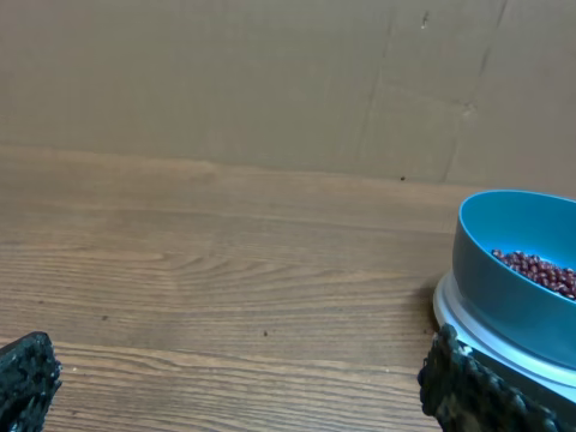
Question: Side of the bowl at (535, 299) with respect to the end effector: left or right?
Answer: right

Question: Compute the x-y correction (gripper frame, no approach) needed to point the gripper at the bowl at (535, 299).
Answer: 0.181 m to the right / 0.081 m down

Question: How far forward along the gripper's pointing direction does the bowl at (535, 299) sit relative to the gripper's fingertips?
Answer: 0.124 m

